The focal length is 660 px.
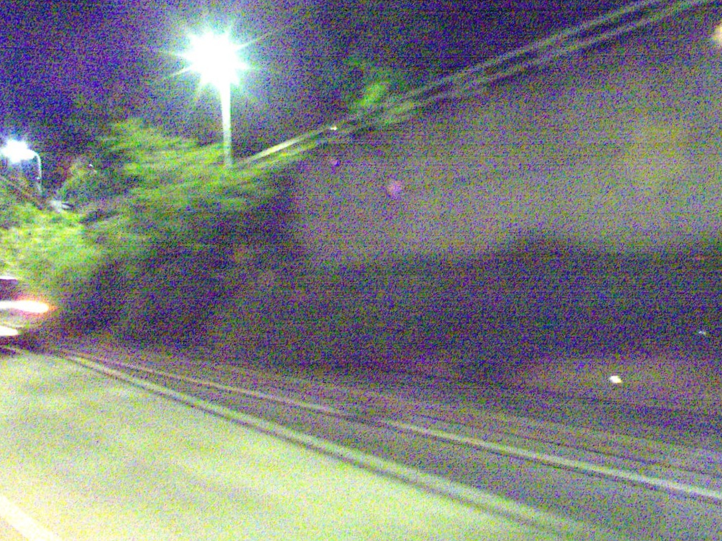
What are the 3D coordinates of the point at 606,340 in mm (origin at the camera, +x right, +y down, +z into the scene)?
(2294, 636, 5965)

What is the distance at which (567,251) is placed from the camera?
21.6 feet

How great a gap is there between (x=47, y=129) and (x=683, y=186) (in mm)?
75147

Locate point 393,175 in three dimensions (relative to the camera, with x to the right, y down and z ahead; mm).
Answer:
(501, -1371, 9818)

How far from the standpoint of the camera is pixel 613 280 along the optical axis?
5.89 meters

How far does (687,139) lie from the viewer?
6341 millimetres

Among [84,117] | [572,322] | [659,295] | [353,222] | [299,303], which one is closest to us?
[659,295]

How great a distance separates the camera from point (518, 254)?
721 cm

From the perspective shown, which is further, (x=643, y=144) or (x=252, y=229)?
(x=252, y=229)

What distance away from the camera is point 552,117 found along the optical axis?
761cm

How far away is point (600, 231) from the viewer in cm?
715

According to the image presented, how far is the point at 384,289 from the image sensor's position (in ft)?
27.3

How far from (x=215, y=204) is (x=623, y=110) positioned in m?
8.27

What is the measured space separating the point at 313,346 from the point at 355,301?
3.04ft

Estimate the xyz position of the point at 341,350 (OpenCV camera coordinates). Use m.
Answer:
(-0.23, 0.97, 8.44)

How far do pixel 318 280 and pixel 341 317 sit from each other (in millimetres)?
954

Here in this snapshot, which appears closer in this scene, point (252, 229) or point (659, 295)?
point (659, 295)

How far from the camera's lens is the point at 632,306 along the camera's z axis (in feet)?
18.5

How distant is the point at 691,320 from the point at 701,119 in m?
2.24

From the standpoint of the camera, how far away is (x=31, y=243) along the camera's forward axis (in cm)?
2005

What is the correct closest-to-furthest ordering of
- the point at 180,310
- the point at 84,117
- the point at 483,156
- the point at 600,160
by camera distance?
the point at 600,160 → the point at 483,156 → the point at 180,310 → the point at 84,117

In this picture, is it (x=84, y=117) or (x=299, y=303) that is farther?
(x=84, y=117)

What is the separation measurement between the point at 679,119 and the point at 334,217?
5.97 metres
